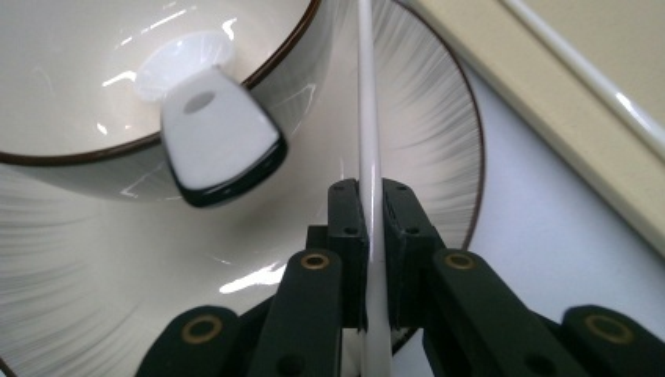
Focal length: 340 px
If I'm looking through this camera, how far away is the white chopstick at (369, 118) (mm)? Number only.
112
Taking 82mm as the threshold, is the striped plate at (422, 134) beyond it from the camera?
yes
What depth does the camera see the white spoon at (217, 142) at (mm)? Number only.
51
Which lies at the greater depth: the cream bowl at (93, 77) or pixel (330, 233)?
cream bowl at (93, 77)
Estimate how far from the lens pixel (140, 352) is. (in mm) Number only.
113
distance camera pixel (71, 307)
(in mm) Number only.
118
